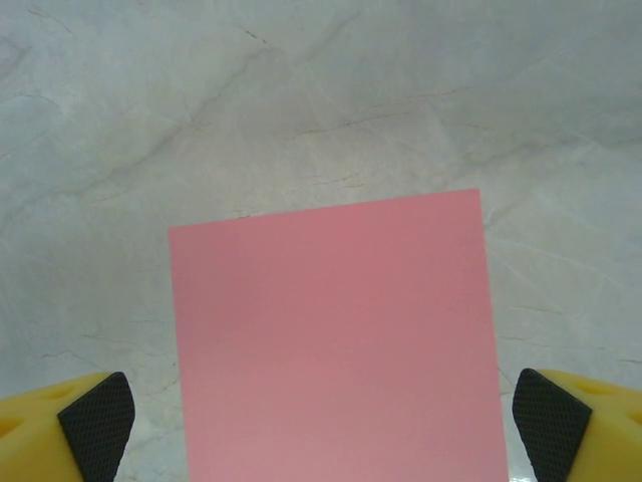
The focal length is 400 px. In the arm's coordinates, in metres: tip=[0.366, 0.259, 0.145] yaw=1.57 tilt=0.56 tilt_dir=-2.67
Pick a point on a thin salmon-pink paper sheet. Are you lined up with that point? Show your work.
Thin salmon-pink paper sheet: pixel (335, 336)
Where the gripper would land: (388, 312)
Error right in the image ≈ -0.031 m
Error up in the image ≈ -0.015 m
Image right, in the arm's axes = (cos(yaw), sin(yaw)) = (cos(1.57), sin(1.57)) = (0.001, 1.000)
Image up, in the arm's axes = (-sin(yaw), cos(yaw)) = (-1.000, 0.001)
Move = error right × image right + error up × image up = -0.031 × (0.001, 1.000) + (-0.015) × (-1.000, 0.001) = (0.015, -0.031) m
Target = tip + move = (0.366, 0.259) + (0.015, -0.031) = (0.381, 0.228) m
Length of the move = √(0.015² + (-0.031)²) = 0.034 m
Lined up (within 0.02 m)? 0.034 ≥ 0.02, so no
